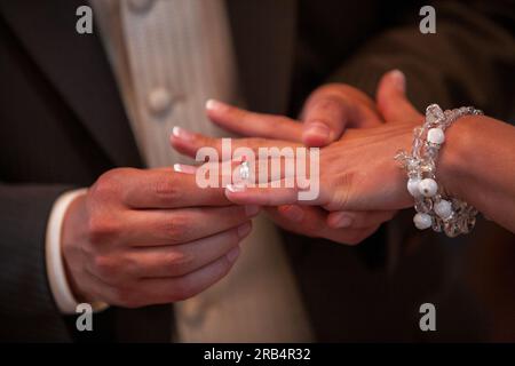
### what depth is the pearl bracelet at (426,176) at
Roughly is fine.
0.58 meters

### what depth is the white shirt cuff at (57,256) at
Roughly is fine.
0.62 meters

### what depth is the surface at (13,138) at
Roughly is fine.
0.68 meters

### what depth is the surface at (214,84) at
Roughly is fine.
0.69 meters

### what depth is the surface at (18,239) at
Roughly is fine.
0.62 meters

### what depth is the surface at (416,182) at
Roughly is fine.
0.58 meters

